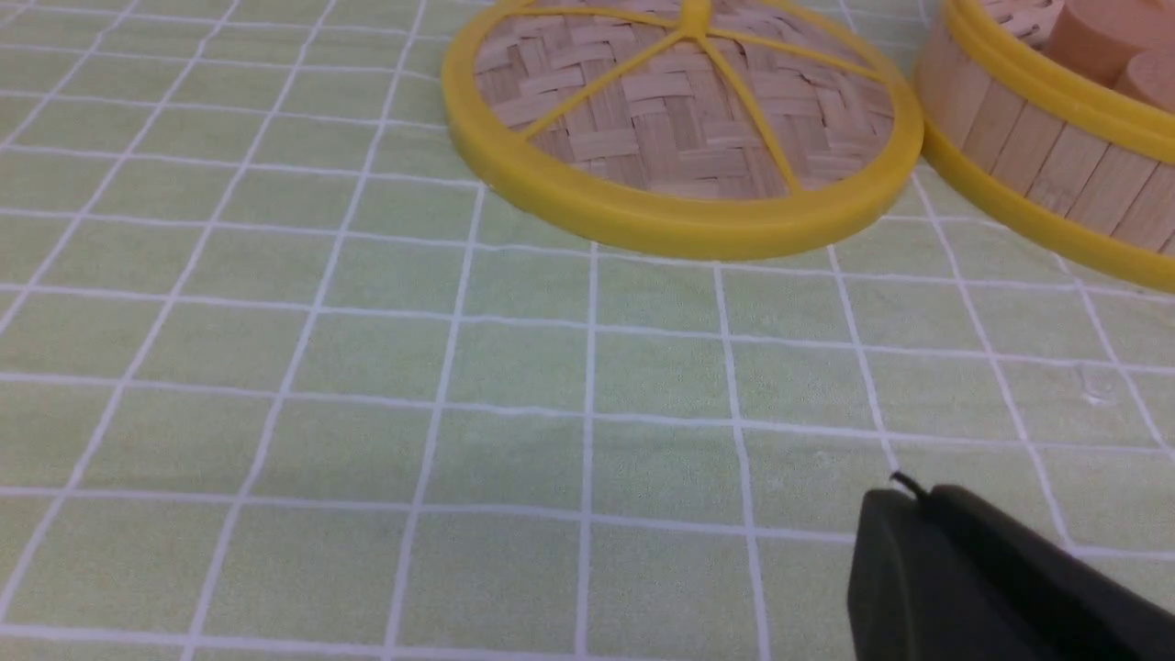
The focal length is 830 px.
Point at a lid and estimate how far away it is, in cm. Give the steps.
Location: (683, 128)
Endpoints: (450, 130), (922, 130)
Span in the image = 922 − 450 = 472 px
True span ≈ 20.8 cm
Distance = focal length × true span ÷ span in the image = 830 × 20.8 ÷ 472 = 36.6 cm
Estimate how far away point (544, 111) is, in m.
0.348
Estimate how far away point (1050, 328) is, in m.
0.312
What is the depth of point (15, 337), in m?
0.262
